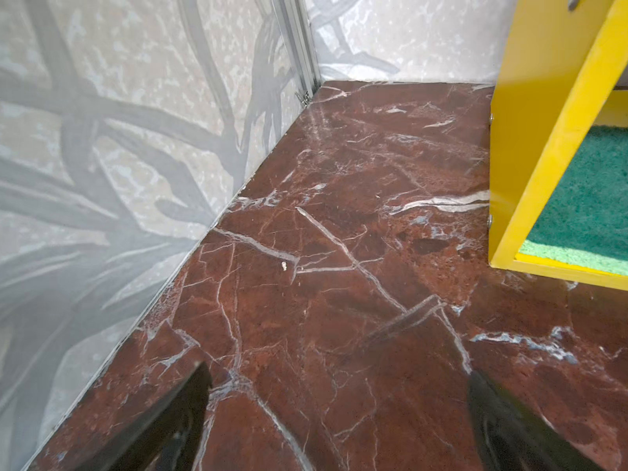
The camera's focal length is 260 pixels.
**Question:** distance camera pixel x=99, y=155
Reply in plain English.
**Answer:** About 24.9 cm.

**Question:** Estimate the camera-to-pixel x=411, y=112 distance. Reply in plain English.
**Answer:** I'd estimate 31.0 cm.

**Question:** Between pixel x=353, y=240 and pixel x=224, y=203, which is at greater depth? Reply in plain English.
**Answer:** The more distant is pixel x=224, y=203.

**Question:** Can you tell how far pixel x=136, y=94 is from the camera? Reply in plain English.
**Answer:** The camera is 26.3 cm from pixel x=136, y=94.

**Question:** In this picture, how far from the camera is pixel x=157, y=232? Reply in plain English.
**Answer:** Roughly 30.6 cm.

